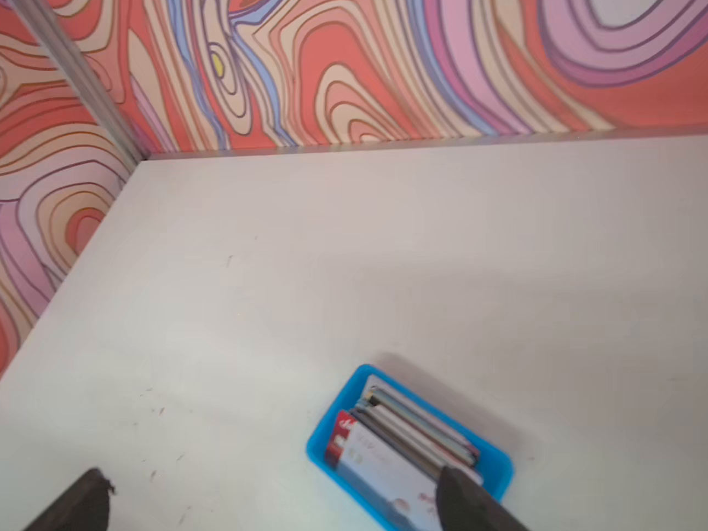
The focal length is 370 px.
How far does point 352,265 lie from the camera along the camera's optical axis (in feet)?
1.517

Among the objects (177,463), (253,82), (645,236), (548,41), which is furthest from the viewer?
(253,82)

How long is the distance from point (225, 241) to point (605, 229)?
44.1cm

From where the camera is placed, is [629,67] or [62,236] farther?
[62,236]

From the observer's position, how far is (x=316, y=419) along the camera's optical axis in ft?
1.191

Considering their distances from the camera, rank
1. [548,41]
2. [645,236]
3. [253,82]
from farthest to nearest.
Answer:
1. [253,82]
2. [548,41]
3. [645,236]

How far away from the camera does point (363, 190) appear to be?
53.1 centimetres

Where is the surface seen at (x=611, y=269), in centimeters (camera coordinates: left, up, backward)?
(-23.5, -0.5, -41.7)

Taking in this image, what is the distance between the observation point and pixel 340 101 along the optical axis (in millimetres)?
564

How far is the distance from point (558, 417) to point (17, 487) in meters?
0.572

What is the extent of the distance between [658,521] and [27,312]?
78.3 cm

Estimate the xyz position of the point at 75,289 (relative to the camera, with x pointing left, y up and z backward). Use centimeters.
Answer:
(45.2, -3.6, -51.4)

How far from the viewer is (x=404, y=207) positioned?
500mm

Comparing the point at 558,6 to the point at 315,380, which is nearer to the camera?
the point at 315,380

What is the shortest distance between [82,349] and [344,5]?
0.549 metres

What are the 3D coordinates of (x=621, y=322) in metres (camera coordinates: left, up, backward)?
(-0.226, -0.048, -0.388)

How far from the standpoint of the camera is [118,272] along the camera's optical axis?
0.517 m

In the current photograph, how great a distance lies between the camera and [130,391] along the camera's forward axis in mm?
402

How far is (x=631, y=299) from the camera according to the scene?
0.399m

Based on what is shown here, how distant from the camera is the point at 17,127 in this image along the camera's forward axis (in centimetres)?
48.6

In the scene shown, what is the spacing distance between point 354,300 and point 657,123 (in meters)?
0.396

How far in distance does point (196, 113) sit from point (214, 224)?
0.219 metres
